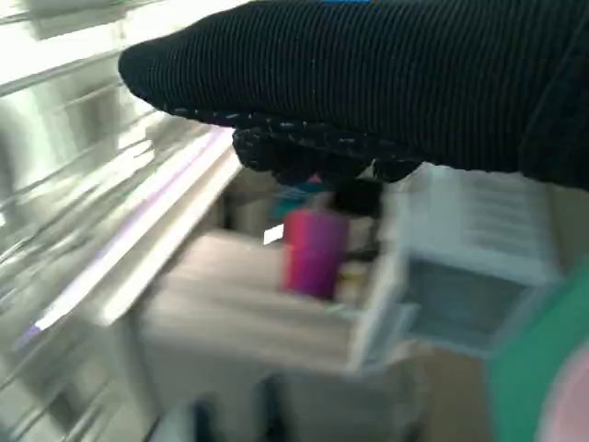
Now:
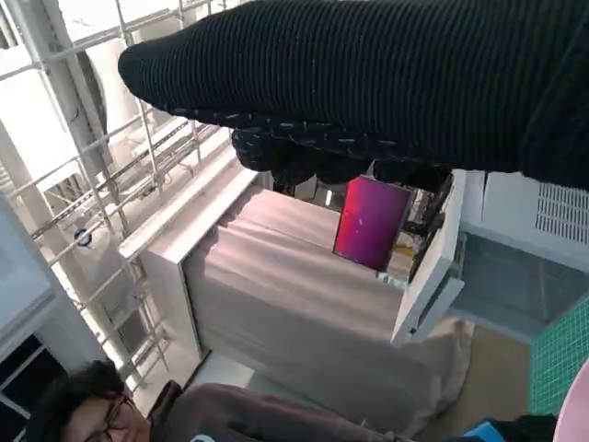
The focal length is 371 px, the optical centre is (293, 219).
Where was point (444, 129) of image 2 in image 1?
on the gripper
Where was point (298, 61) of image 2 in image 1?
on the gripper
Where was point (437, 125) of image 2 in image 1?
on the gripper
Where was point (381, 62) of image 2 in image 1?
on the gripper
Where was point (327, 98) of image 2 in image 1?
on the gripper
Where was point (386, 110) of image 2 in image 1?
on the gripper
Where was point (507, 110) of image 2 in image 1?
on the gripper
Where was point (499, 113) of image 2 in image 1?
on the gripper
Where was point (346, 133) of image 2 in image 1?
on the gripper
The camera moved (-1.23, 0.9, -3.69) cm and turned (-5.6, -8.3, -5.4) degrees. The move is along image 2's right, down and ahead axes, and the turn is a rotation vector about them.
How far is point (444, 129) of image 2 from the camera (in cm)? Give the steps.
Match in image 1: it moves with the camera, so can't triangulate
Estimated depth: about 6.4 cm
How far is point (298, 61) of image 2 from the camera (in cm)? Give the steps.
Match in image 1: it moves with the camera, so can't triangulate
Estimated depth: about 6.8 cm
